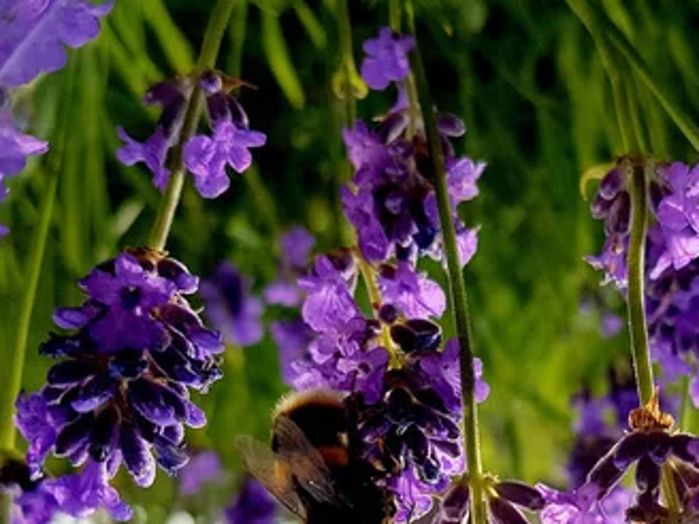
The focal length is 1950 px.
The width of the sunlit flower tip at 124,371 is 20 mm.
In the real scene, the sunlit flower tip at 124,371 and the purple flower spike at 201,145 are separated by 33 mm, point to point.
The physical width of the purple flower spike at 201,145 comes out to 14 mm.
